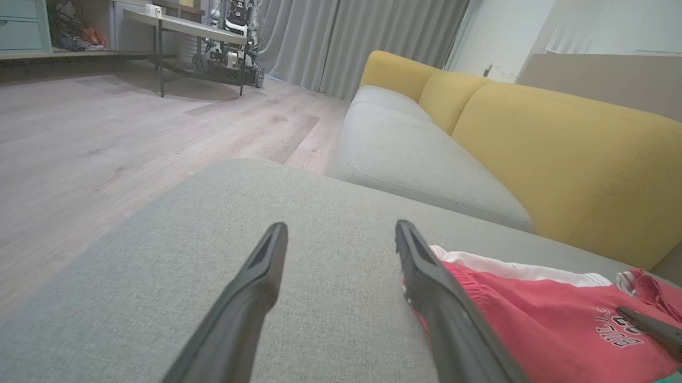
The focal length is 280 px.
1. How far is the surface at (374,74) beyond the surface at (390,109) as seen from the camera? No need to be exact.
123cm
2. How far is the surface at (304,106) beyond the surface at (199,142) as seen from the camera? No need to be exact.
137cm
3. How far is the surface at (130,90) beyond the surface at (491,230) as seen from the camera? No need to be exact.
127cm
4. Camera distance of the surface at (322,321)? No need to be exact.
24cm
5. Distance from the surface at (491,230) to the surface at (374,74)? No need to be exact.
268cm
